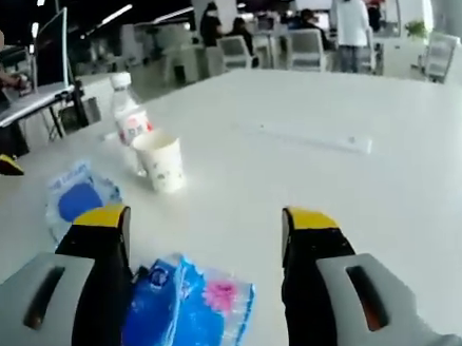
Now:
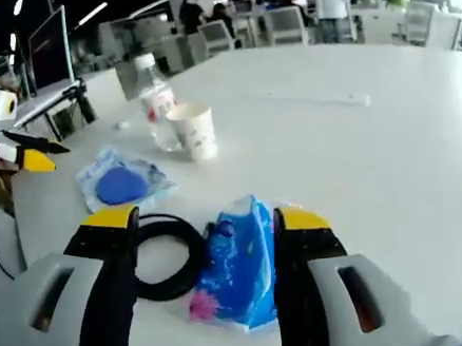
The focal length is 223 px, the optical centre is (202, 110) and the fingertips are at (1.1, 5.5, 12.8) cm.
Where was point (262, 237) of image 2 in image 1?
[177, 301]
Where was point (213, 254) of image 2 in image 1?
[137, 302]
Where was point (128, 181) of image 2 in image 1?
[88, 201]
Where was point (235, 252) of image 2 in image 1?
[156, 305]
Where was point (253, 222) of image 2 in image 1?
[174, 283]
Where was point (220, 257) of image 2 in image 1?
[143, 307]
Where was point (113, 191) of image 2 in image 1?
[73, 209]
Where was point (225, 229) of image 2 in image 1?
[156, 277]
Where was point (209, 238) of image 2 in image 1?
[136, 284]
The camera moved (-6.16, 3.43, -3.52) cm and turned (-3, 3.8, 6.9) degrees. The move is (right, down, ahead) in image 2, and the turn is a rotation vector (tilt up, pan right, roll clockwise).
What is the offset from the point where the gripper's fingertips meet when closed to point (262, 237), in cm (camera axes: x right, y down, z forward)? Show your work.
Match in image 1: (177, 301)
Lens distortion: too large to triangulate
Estimated depth ≈ 16.2 cm
Right of the camera ≈ 5.0 cm
Down from the camera ≈ 10.7 cm
Offset = (right, down, depth) - fingertips = (5.0, 10.7, 16.2) - (1.1, 5.5, 12.8) = (3.9, 5.2, 3.4) cm
If I closed now, would that point be between the fingertips? no
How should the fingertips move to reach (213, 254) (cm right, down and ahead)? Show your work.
Match in image 1: (137, 302)
Lens distortion: too large to triangulate
Estimated depth ≈ 18.2 cm
Right of the camera ≈ 1.0 cm
Down from the camera ≈ 13.8 cm
Offset = (right, down, depth) - fingertips = (1.0, 13.8, 18.2) - (1.1, 5.5, 12.8) = (-0.1, 8.3, 5.4) cm
If I closed now, would that point be between the fingertips? no
